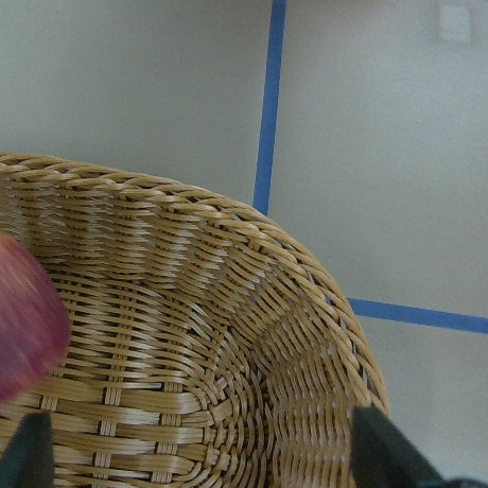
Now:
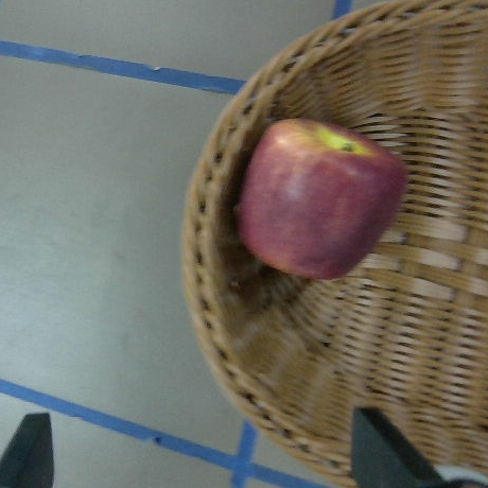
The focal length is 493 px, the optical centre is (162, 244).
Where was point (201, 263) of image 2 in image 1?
out of view
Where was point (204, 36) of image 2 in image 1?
out of view
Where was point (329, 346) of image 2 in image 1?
out of view
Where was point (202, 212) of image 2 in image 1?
out of view
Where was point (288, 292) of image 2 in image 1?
out of view
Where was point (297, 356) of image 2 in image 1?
out of view
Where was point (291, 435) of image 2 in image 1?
out of view
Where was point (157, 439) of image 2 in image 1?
out of view
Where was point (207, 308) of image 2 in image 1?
out of view
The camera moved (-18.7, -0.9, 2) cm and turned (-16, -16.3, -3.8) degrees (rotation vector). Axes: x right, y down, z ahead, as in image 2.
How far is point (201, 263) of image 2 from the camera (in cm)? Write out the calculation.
Same point in image 1: out of view, so can't triangulate
Depth ~ 24.9 cm
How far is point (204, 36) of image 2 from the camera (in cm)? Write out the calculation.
Same point in image 1: out of view, so can't triangulate
Depth ~ 31.5 cm
